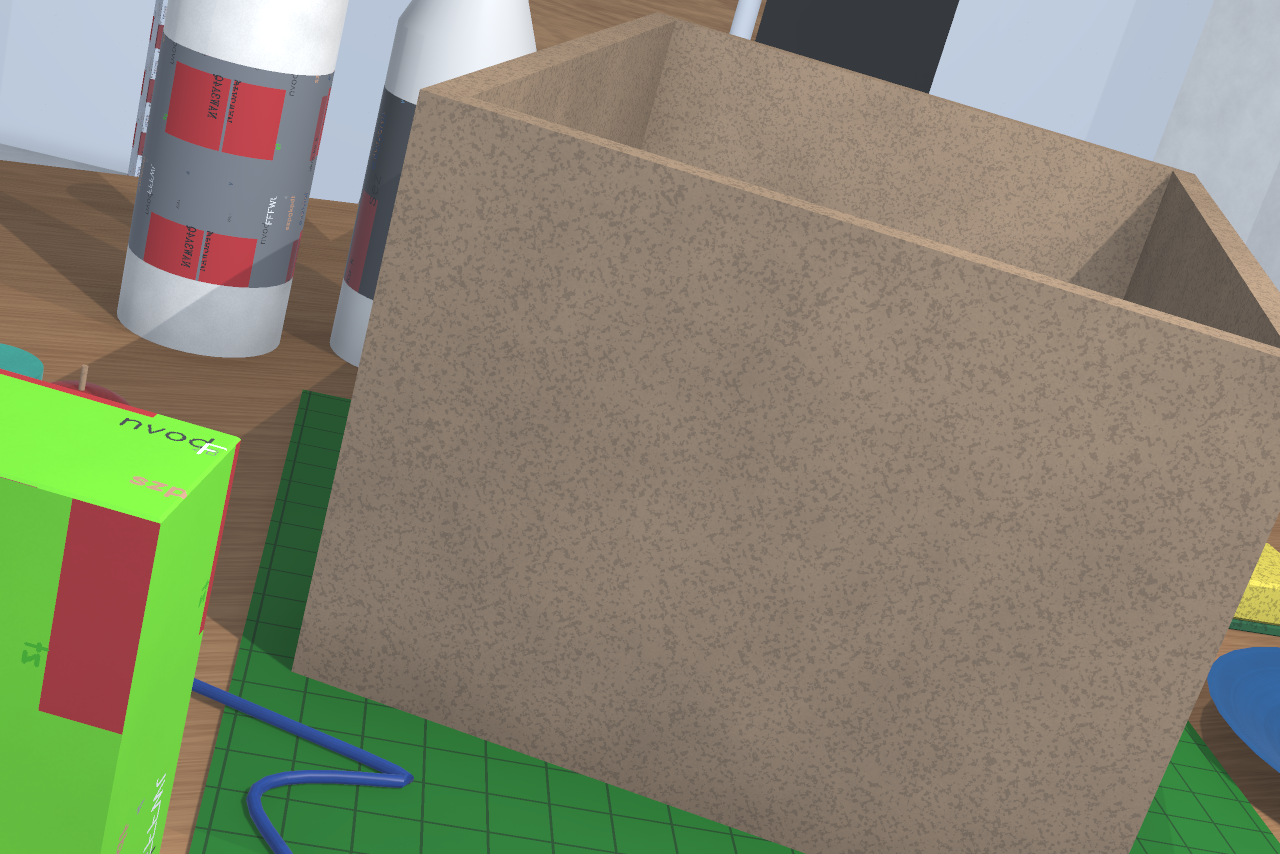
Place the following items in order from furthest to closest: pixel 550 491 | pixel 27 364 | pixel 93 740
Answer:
pixel 550 491, pixel 27 364, pixel 93 740

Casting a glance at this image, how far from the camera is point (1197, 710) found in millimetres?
798

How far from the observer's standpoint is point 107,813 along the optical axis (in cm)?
38.6

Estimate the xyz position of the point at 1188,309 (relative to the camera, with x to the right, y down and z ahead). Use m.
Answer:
(0.232, -0.050, 0.704)

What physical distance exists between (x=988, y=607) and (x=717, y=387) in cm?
11.5

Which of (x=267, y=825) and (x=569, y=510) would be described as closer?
(x=267, y=825)

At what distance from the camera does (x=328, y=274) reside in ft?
3.477

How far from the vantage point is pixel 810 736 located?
57.7cm

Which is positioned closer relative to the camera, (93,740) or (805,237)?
(93,740)

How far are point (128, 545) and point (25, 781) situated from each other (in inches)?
2.68

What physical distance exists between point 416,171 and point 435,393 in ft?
0.248

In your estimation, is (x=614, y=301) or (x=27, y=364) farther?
(x=614, y=301)

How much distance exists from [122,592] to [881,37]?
2153 millimetres

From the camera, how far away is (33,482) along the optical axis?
36.1 cm

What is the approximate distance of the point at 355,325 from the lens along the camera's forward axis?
3.012 feet

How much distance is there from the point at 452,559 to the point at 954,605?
0.174m

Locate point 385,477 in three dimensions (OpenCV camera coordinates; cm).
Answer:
(-8.9, 1.8, 58.1)

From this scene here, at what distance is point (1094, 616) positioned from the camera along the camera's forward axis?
21.40 inches

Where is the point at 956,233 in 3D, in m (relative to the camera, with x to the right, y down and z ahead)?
(0.171, -0.105, 0.900)

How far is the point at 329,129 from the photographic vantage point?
11.059ft

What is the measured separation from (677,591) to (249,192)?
393 millimetres

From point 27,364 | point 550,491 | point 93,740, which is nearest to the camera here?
point 93,740

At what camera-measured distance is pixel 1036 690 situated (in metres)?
0.555
